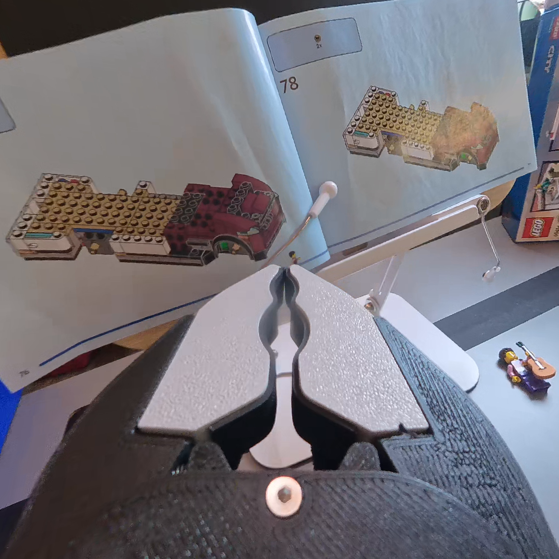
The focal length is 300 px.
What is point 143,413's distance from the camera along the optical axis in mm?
66

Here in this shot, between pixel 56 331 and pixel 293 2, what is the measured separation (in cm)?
20.5

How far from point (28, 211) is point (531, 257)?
1.703 feet

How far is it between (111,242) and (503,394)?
1.041ft

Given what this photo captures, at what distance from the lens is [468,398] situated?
69 millimetres

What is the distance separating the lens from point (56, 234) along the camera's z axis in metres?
0.141

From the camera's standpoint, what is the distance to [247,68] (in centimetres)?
14.6

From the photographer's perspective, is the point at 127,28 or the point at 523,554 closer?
the point at 523,554

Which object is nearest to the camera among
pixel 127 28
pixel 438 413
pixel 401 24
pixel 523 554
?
pixel 523 554

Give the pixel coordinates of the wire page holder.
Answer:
(317, 207)

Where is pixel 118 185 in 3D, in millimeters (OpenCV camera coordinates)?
(-73, -42, 142)

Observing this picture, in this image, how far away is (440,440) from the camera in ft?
0.198

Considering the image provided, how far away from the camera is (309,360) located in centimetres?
7.9

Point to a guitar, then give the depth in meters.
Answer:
[544, 370], 0.245 meters

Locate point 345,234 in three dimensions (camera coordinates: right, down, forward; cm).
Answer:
(4.1, -2.7, 18.7)

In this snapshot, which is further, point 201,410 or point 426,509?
point 201,410

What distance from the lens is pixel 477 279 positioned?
1.266 feet

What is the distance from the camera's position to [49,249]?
14.1cm

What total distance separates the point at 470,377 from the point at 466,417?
0.253 m

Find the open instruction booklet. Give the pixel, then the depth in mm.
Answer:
(143,116), 139 mm
